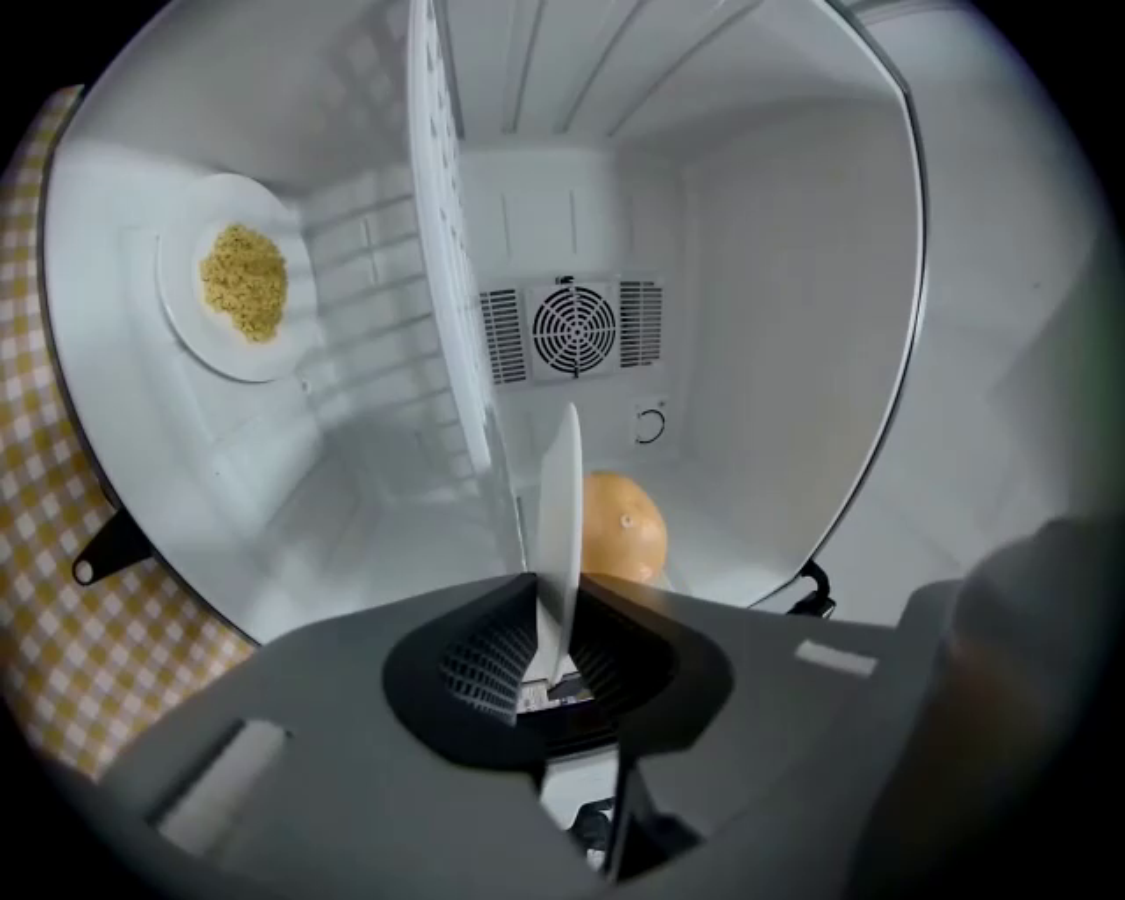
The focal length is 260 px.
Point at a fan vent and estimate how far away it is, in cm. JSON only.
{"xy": [570, 327], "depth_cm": 23.0}
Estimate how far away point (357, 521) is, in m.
0.23
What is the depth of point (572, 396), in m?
0.27
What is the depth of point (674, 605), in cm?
7.3
